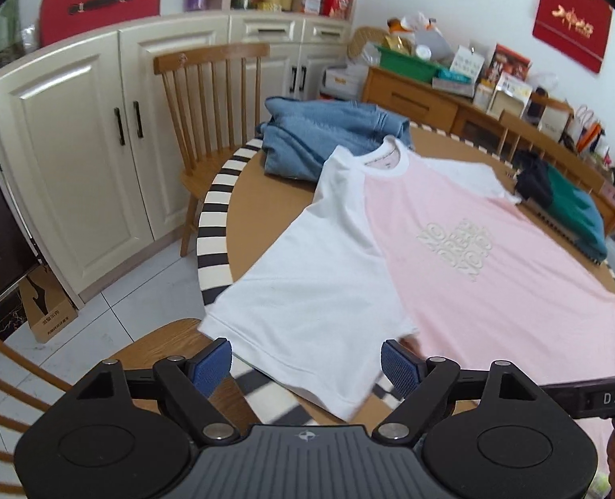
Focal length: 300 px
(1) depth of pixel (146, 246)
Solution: ~44.5 inches
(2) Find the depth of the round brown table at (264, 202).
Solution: ~15.3 inches
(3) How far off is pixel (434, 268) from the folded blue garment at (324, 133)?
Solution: ~10.9 inches
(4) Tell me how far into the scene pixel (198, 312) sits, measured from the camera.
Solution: ~41.6 inches
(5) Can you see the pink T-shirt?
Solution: yep
